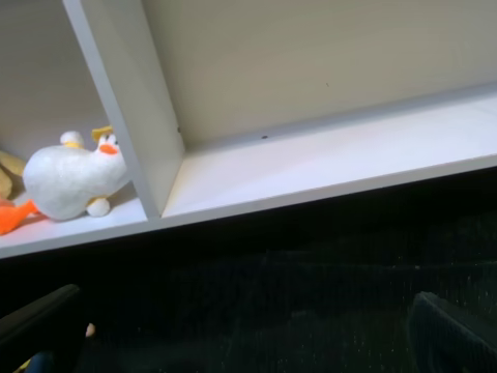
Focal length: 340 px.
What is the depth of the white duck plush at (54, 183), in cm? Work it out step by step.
True span ≈ 7.5 cm
Opposite edges: (48, 147), (61, 219)
Apparent span = √((61 - 48)² + (219 - 147)²) = 73 px
Depth = focal length × true span / apparent span = 340 × 7.5 / 73 = 34.9 cm
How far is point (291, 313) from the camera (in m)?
0.30
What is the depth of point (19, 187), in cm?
46.1
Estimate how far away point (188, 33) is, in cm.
42.1
